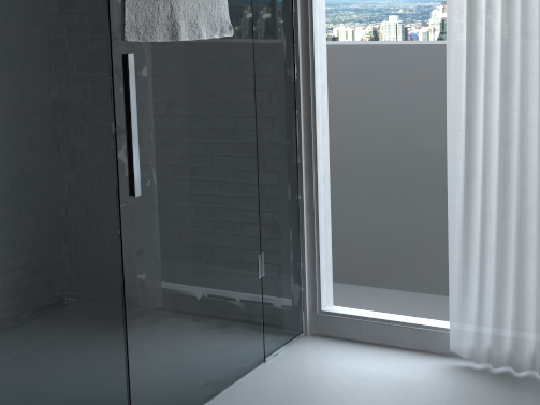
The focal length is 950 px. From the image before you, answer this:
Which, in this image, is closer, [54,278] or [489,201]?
[54,278]

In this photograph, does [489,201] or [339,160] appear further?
[339,160]

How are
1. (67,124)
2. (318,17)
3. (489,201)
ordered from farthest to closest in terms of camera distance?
(318,17), (489,201), (67,124)

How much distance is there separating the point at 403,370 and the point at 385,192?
2.31ft

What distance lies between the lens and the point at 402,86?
3732mm

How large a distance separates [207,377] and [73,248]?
2.43 ft

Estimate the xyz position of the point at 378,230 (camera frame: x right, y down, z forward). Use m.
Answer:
(0.45, 0.11, 3.91)

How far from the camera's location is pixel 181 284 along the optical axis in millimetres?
3264

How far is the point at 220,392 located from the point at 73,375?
1.99 ft

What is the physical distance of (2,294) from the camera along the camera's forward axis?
3258 mm

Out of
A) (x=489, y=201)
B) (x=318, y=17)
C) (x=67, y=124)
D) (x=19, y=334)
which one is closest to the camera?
(x=67, y=124)

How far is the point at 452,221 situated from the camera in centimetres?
361

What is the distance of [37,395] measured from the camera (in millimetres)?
3268

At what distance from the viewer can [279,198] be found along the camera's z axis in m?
3.82

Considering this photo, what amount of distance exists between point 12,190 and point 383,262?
5.11 feet

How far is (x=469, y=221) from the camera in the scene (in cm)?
355

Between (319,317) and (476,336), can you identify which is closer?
(476,336)

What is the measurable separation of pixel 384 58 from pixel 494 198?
27.8 inches

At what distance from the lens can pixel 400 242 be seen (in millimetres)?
3874

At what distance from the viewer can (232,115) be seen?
3463 millimetres

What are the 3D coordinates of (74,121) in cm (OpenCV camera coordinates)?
(-61, -25, 296)

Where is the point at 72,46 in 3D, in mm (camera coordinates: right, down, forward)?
(-606, -479, 2903)

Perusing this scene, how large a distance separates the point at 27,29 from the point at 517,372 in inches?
84.4
